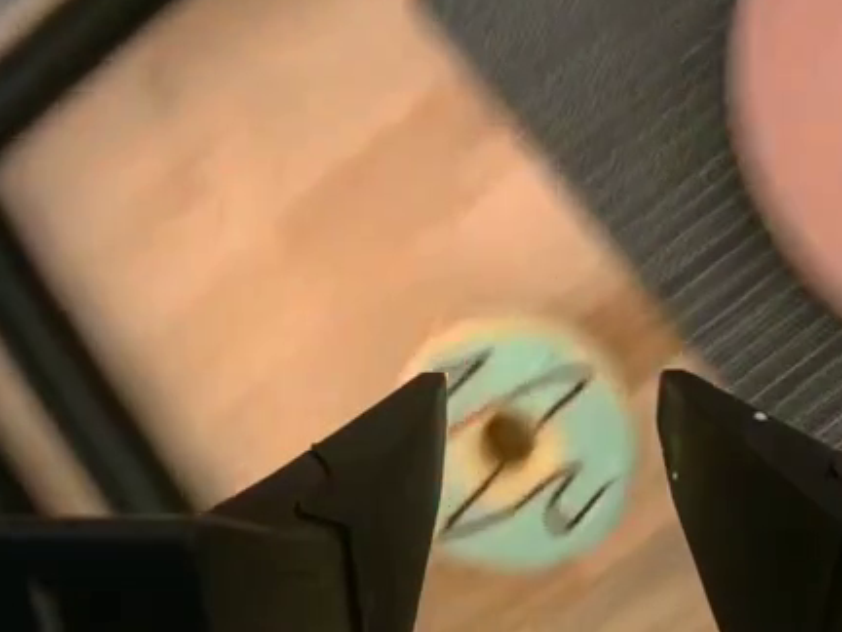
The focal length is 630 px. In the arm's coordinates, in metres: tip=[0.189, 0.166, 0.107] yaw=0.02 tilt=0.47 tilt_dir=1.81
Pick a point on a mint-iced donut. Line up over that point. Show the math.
Mint-iced donut: at (515, 447)
Where the gripper would land: (565, 385)
Gap right in the image ≈ -0.017 m
Gap up in the image ≈ -0.021 m
Image right, in the arm's axes = (cos(yaw), sin(yaw)) = (cos(0.02), sin(0.02)) = (1.000, 0.020)
Image up, in the arm's axes = (-sin(yaw), cos(yaw)) = (-0.020, 1.000)
Move = gap right × image right + gap up × image up = -0.017 × (1.000, 0.020) + (-0.021) × (-0.020, 1.000) = (-0.017, -0.021) m
Target = tip + move = (0.189, 0.166) + (-0.017, -0.021) = (0.172, 0.145) m
Distance to move = √((-0.017)² + (-0.021)²) = 0.027 m
Lined up already (within 0.02 m)? 0.027 ≥ 0.02, so no
